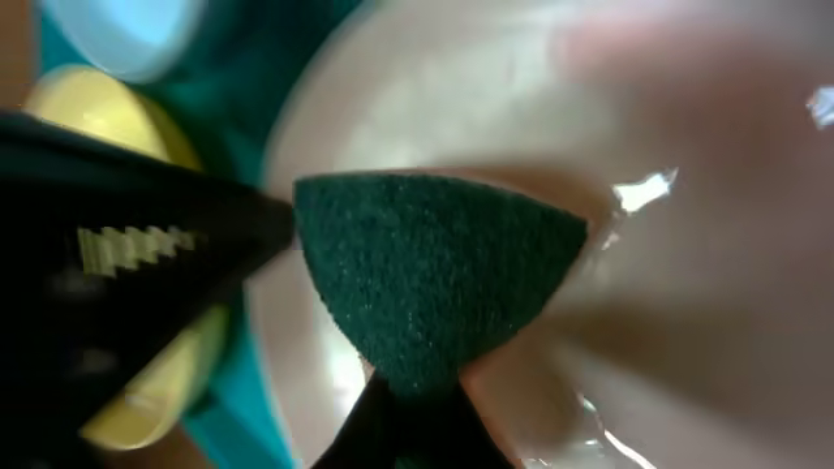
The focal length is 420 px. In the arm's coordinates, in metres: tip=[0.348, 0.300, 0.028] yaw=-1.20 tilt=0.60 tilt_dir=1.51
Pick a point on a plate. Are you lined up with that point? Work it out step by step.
Plate: at (665, 373)
Going straight down, the gripper lands at: (474, 335)
Error right in the image ≈ 0.047 m
Error up in the image ≈ 0.002 m
Image right, in the arm's axes = (cos(yaw), sin(yaw)) = (cos(-1.20), sin(-1.20)) = (0.362, -0.932)
Image up, in the arm's axes = (-sin(yaw), cos(yaw)) = (0.932, 0.362)
Move = error right × image right + error up × image up = 0.047 × (0.362, -0.932) + 0.002 × (0.932, 0.362) = (0.019, -0.043) m
Goal = tip + move = (0.348, 0.300) + (0.019, -0.043) = (0.367, 0.257) m
Length of the move = √(0.019² + (-0.043)²) = 0.047 m
Lined up (within 0.02 m)? 0.047 ≥ 0.02, so no
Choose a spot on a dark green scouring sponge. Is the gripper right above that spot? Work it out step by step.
Dark green scouring sponge: at (441, 254)
Going straight down, the gripper lands at: (474, 335)
Error right in the image ≈ 0.012 m, after correcting for the viewing angle (in raw pixels, the point is left of the landing spot)
Error up in the image ≈ 0.034 m
Image right, in the arm's axes = (cos(yaw), sin(yaw)) = (cos(-1.20), sin(-1.20)) = (0.362, -0.932)
Image up, in the arm's axes = (-sin(yaw), cos(yaw)) = (0.932, 0.362)
Move = error right × image right + error up × image up = 0.012 × (0.362, -0.932) + 0.034 × (0.932, 0.362) = (0.036, 0.001) m
Goal = tip + move = (0.348, 0.300) + (0.036, 0.001) = (0.384, 0.301) m
Length of the move = √(0.036² + 0.001²) = 0.036 m
Lined up (within 0.02 m)? 0.036 ≥ 0.02, so no
